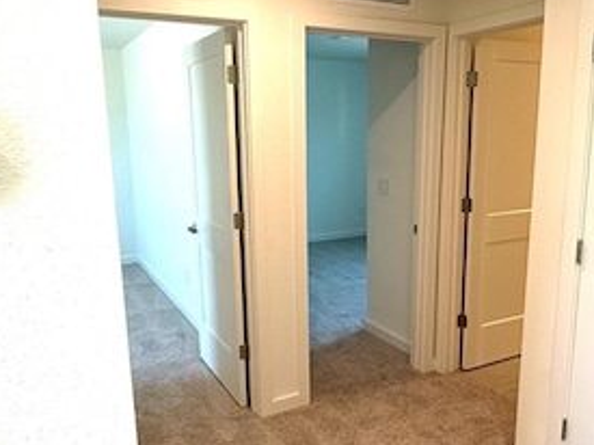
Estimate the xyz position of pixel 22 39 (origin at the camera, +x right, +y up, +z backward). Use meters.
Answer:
(-0.28, 0.19, -0.59)

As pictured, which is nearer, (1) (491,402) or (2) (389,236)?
(1) (491,402)

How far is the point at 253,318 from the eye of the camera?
282cm

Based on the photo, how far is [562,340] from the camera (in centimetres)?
202

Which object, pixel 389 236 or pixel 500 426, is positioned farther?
pixel 389 236

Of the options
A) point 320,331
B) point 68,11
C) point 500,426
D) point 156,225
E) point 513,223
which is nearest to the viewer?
point 68,11

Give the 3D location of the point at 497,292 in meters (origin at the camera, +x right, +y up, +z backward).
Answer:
(1.29, -0.45, -3.44)

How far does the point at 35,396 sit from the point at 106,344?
10 centimetres

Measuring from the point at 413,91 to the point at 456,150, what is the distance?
451 millimetres

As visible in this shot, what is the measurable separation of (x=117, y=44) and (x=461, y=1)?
364cm

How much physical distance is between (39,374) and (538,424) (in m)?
2.12

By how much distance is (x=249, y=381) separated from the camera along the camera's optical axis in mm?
2958

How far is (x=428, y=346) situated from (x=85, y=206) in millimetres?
3068

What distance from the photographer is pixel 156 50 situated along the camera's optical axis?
429 centimetres

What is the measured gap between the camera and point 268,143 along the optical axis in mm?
2684

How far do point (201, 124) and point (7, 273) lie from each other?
2.64m

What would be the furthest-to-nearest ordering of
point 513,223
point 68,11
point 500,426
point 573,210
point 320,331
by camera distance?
point 320,331
point 513,223
point 500,426
point 573,210
point 68,11

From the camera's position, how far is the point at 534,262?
7.00ft

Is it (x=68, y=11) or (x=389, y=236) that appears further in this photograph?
(x=389, y=236)

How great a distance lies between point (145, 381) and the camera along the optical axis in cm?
335

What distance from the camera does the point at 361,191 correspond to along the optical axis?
752 cm

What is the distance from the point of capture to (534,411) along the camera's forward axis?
2.21 meters

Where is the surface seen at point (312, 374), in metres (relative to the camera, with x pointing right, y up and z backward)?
(0.10, -0.96, -3.39)
